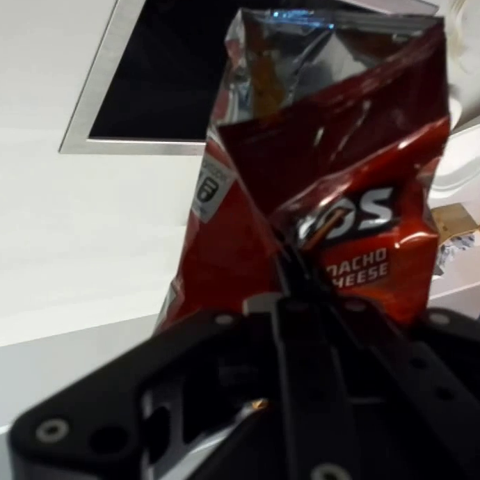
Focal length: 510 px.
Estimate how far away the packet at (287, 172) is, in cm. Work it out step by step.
Real size ≈ 6.8 cm
Edge pixels: (201, 164), (429, 187)
Apparent size = √((429 - 201)² + (187 - 164)²) = 229 px
Distance = focal length · real size / apparent size = 510 · 6.8 / 229 = 15.1 cm
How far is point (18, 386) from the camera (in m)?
0.636
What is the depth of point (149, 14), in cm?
32.1
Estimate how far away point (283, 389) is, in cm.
8.9
